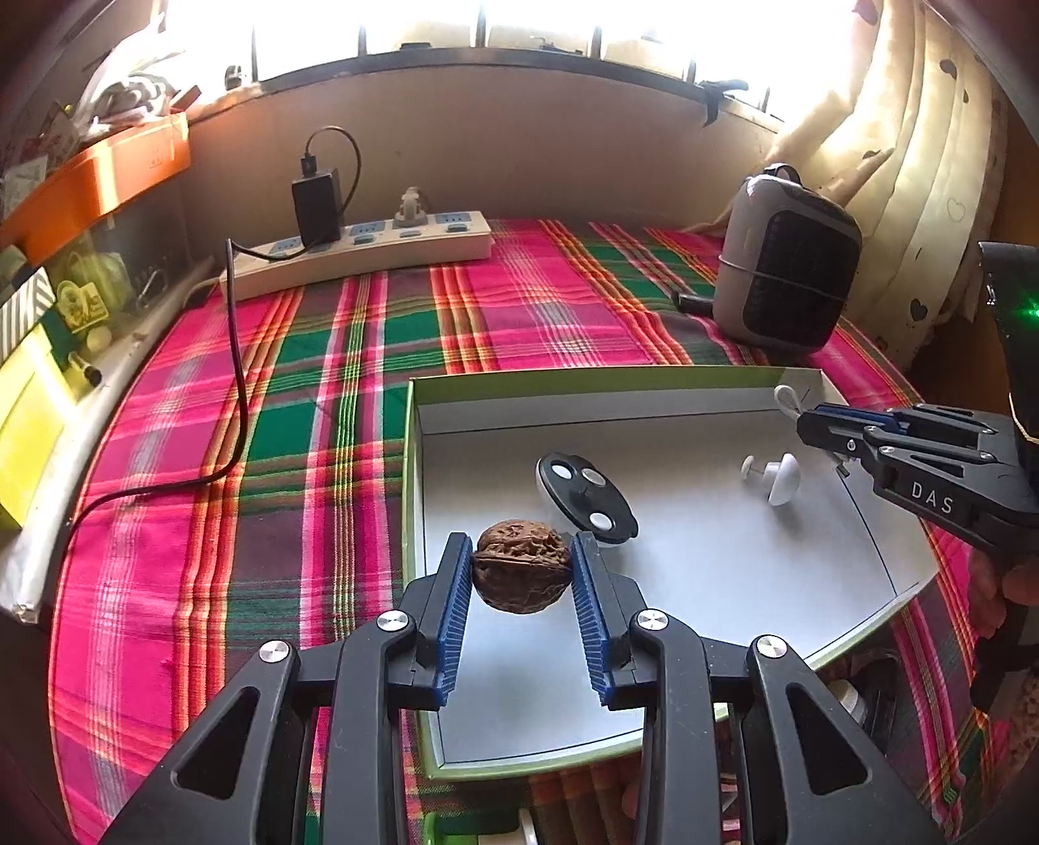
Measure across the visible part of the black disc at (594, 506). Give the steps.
Actual span: about 4.5 cm
Opposite edges: (548, 454), (626, 542)
Span in the image = sqrt((626 - 548)^2 + (542 - 454)^2) = 118 px
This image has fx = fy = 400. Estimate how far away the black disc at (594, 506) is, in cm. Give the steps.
Distance from the camera = focal length * actual span / span in the image = 400 * 4.5 / 118 = 15.3 cm
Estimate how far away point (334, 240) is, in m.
0.297
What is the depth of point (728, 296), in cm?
24.5
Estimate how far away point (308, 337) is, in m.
0.241
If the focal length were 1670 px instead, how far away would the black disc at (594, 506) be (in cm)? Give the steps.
Distance from the camera = focal length * actual span / span in the image = 1670 * 4.5 / 118 = 63.7 cm
